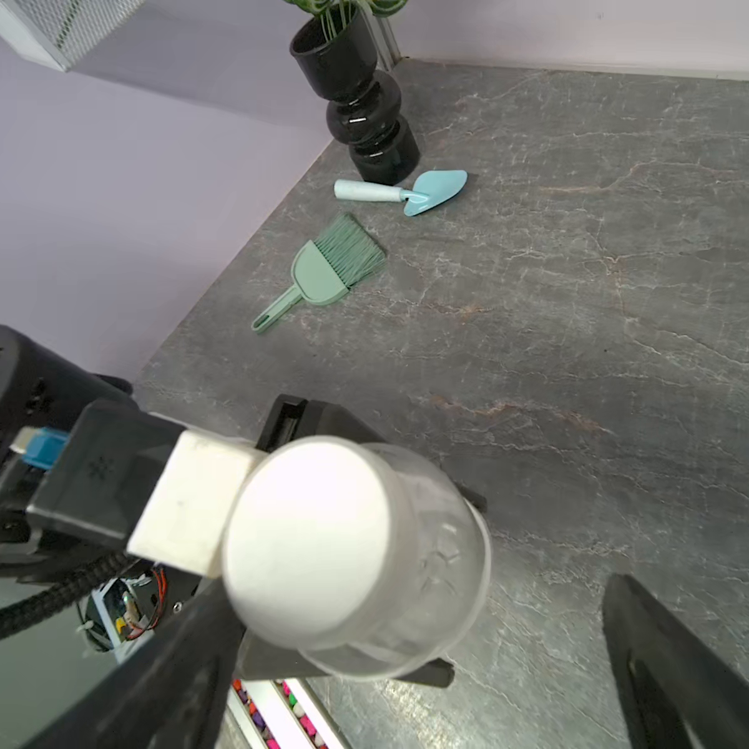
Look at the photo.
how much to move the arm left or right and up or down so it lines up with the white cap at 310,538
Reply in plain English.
Pointing the fingers straight at the white cap at 310,538 calls for a shift of 2.4 centimetres to the left and 1.7 centimetres up.

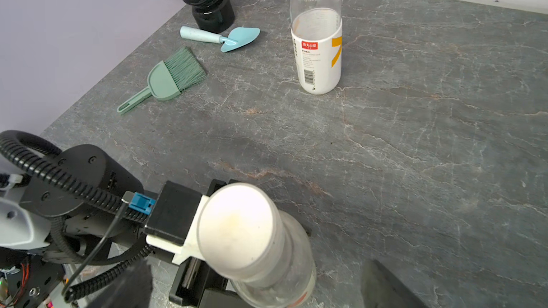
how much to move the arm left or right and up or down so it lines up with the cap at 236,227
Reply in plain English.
Pointing the fingers straight at the cap at 236,227 calls for a shift of 0.9 centimetres to the left and 0.1 centimetres up.

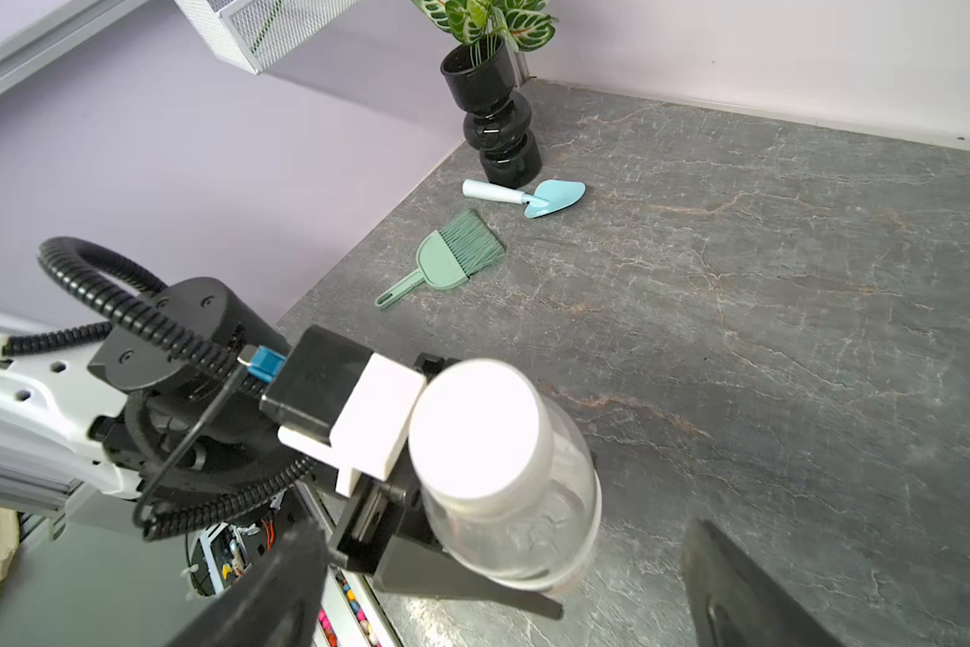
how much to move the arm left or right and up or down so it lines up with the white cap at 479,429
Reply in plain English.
Pointing the fingers straight at the white cap at 479,429 calls for a shift of 0.7 centimetres to the left and 0.7 centimetres up.

